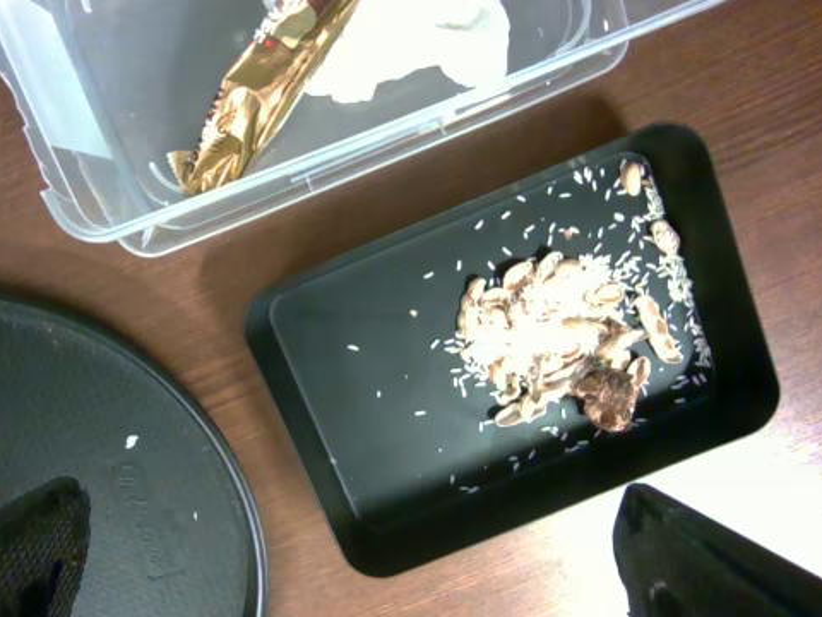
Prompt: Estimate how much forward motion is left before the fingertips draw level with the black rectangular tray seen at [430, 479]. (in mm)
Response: 207 millimeters ahead.

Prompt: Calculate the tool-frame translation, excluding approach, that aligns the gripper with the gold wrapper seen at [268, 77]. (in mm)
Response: The in-plane displacement from the gripper axis to the gold wrapper seen at [268, 77] amounts to 43 millimeters left and 60 millimeters up.

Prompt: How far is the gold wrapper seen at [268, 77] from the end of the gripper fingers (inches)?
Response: 9.7 inches, roughly.

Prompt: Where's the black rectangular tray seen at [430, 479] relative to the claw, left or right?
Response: right

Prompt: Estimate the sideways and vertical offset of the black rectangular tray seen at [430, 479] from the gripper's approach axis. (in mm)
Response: The gripper should go 52 millimeters right and 178 millimeters down.

